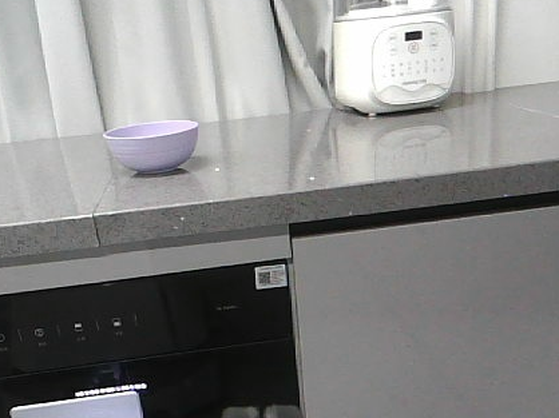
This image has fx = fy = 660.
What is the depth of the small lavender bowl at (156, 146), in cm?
90.4
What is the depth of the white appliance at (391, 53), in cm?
120.0
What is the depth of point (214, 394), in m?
0.89
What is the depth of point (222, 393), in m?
0.90
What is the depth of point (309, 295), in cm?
84.9
